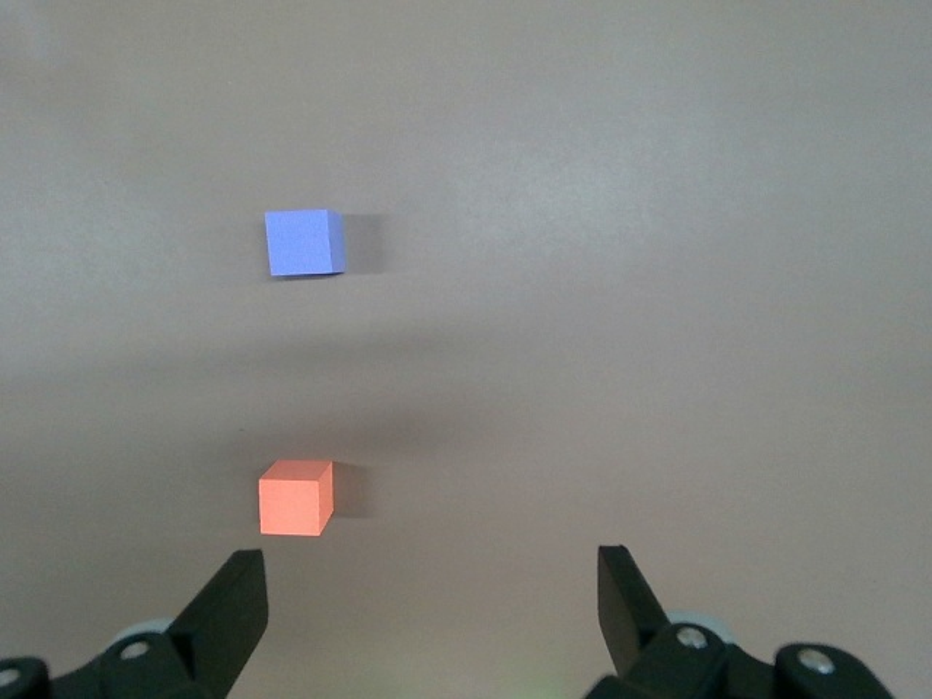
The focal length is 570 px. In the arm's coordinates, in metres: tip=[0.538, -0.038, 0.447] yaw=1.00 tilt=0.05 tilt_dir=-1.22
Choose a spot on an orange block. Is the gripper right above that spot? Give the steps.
Orange block: at (296, 495)
Where the gripper would land: (467, 344)
Gap right in the picture ≈ -0.174 m
Gap up in the picture ≈ -0.146 m
Picture right, in the arm's axes = (cos(yaw), sin(yaw)) = (cos(1.00), sin(1.00)) = (0.540, 0.841)
Picture up, in the arm's axes = (-sin(yaw), cos(yaw)) = (-0.841, 0.540)
Move = gap right × picture right + gap up × picture up = -0.174 × (0.540, 0.841) + (-0.146) × (-0.841, 0.540) = (0.029, -0.225) m
Target = tip + move = (0.538, -0.038) + (0.029, -0.225) = (0.567, -0.263) m
Distance to move = √(0.029² + (-0.225)²) = 0.227 m
Lined up (within 0.02 m)? 0.227 ≥ 0.02, so no
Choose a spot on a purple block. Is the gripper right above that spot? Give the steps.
Purple block: at (305, 242)
Where the gripper would land: (467, 344)
Gap right in the picture ≈ -0.150 m
Gap up in the picture ≈ 0.107 m
Picture right, in the arm's axes = (cos(yaw), sin(yaw)) = (cos(1.00), sin(1.00)) = (0.540, 0.841)
Picture up, in the arm's axes = (-sin(yaw), cos(yaw)) = (-0.841, 0.540)
Move = gap right × picture right + gap up × picture up = -0.150 × (0.540, 0.841) + 0.107 × (-0.841, 0.540) = (-0.171, -0.068) m
Target = tip + move = (0.538, -0.038) + (-0.171, -0.068) = (0.367, -0.106) m
Distance to move = √((-0.171)² + (-0.068)²) = 0.184 m
Lined up (within 0.02 m)? 0.184 ≥ 0.02, so no
